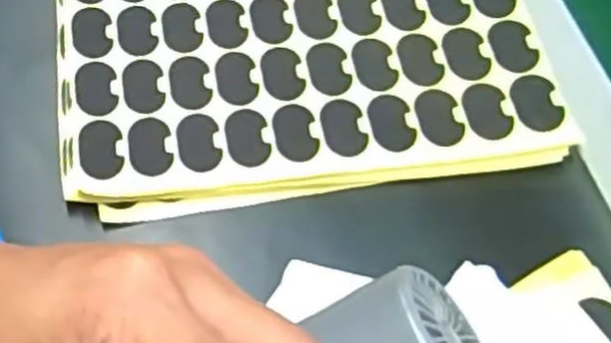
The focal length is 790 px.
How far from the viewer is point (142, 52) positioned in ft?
1.211

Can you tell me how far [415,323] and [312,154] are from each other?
116 mm

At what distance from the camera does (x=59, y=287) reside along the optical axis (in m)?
0.176

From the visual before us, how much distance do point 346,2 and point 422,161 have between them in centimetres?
9.3

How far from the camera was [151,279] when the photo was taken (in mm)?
175

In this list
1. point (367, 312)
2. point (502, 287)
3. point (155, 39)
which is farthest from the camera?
point (155, 39)

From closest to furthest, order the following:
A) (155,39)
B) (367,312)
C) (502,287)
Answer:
1. (367,312)
2. (502,287)
3. (155,39)

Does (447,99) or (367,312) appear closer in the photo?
(367,312)

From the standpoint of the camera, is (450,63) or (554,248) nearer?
(554,248)

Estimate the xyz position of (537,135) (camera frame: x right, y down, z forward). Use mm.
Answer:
(101, -17, 370)

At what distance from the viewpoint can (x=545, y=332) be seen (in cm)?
33.2

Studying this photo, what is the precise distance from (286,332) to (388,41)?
23.1 cm

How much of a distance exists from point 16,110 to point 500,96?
0.227 metres

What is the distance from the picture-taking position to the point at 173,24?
380 millimetres

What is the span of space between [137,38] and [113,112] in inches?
1.74

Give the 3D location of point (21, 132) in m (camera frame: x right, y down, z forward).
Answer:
(-0.134, -0.018, 0.358)

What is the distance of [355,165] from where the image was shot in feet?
1.167

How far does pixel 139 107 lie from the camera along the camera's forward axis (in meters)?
0.354

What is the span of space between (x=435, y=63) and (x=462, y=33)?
0.072 feet

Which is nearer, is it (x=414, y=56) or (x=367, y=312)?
(x=367, y=312)

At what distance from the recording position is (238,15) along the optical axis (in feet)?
1.269

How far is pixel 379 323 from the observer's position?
260mm

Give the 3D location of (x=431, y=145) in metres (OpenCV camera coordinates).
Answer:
(0.055, -0.012, 0.364)
